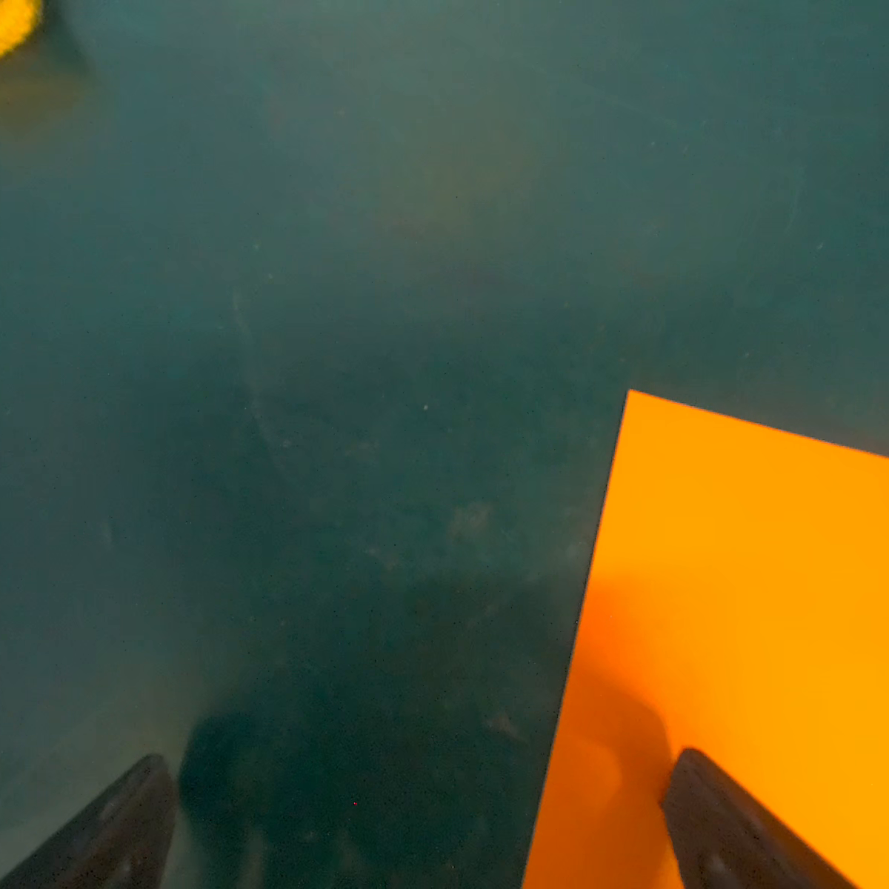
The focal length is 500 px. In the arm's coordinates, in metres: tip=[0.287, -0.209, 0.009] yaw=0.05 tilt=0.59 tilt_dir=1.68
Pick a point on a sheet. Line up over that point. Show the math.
Sheet: at (871, 654)
Spot straight below the gripper: (416, 756)
Error right in the picture ≈ 0.089 m
Error up in the picture ≈ 0.019 m
Picture right, in the arm's axes = (cos(yaw), sin(yaw)) = (cos(0.05), sin(0.05)) = (0.999, 0.050)
Picture up, in the arm's axes = (-sin(yaw), cos(yaw)) = (-0.050, 0.999)
Move = error right × picture right + error up × picture up = 0.089 × (0.999, 0.050) + 0.019 × (-0.050, 0.999) = (0.088, 0.023) m
Target = tip + move = (0.287, -0.209) + (0.088, 0.023) = (0.375, -0.186) m
Length of the move = √(0.088² + 0.023²) = 0.091 m
Lined up before the move (within 0.02 m)? 0.091 ≥ 0.02, so no
